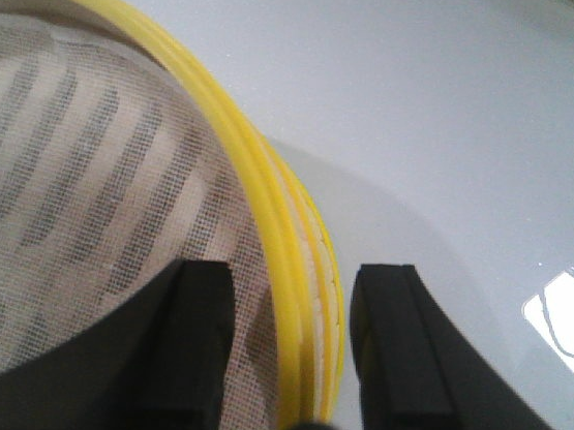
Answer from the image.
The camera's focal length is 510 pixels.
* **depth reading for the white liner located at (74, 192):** 15.7 centimetres.
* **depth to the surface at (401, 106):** 24.0 centimetres.
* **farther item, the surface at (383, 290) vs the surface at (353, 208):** The surface at (353, 208).
